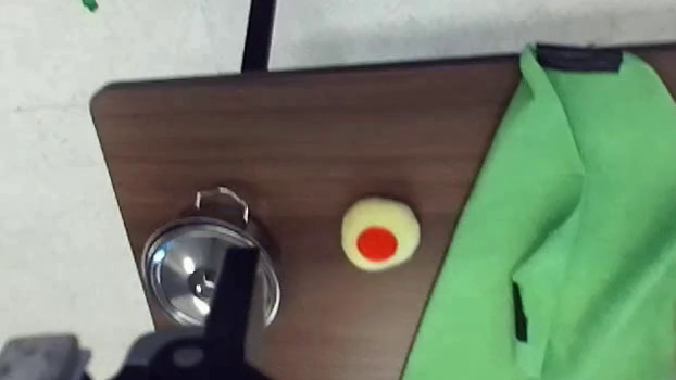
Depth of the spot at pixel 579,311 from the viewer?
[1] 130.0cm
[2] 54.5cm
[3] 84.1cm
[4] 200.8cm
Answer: [2] 54.5cm
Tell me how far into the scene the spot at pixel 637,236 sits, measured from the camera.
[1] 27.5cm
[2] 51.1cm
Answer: [2] 51.1cm
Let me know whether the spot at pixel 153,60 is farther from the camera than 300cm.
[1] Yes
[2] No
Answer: [2] No
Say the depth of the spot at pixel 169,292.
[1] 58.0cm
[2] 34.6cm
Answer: [1] 58.0cm
